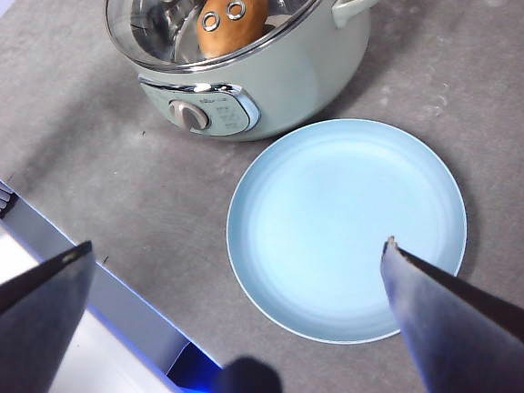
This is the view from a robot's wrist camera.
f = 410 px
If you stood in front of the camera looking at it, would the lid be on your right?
yes
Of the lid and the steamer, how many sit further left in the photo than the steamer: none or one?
one
